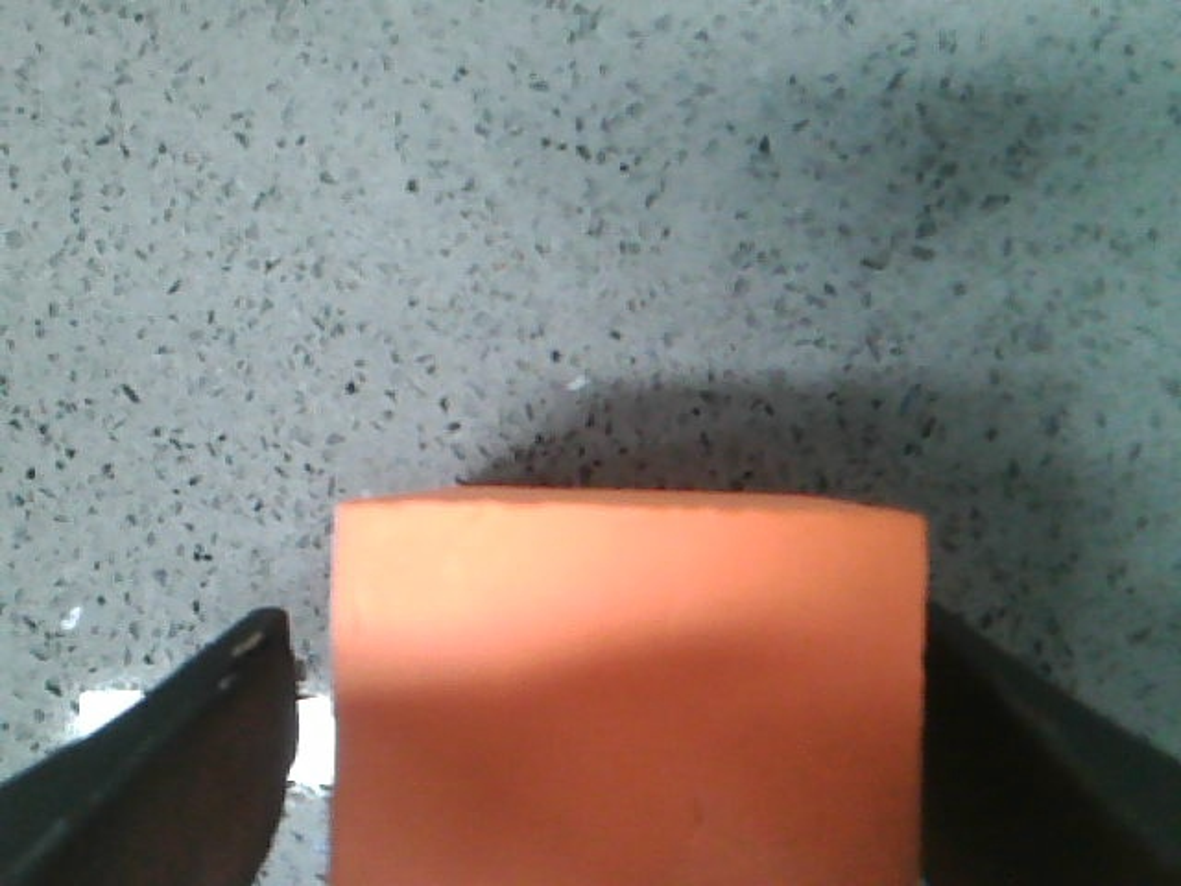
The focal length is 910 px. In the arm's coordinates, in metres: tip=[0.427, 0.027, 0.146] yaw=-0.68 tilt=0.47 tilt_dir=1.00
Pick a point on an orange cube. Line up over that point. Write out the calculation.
Orange cube: pixel (628, 682)
Where the gripper would land: (607, 671)
Error right in the image: about 0.004 m
Error up in the image: about 0.003 m
Image right, in the arm's axes = (cos(yaw), sin(yaw)) = (cos(-0.68), sin(-0.68)) = (0.778, -0.629)
Image up, in the arm's axes = (-sin(yaw), cos(yaw)) = (0.629, 0.778)
Move = error right * image right + error up * image up = 0.004 * (0.778, -0.629) + 0.003 * (0.629, 0.778) = (0.005, 0.000) m
Goal = tip + move = (0.427, 0.027) + (0.005, 0.000) = (0.432, 0.027) m
Distance to move = sqrt(0.005^2 + 0.000^2) = 0.005 m
Already lined up (within 0.02 m)? 0.005 < 0.02, so yes
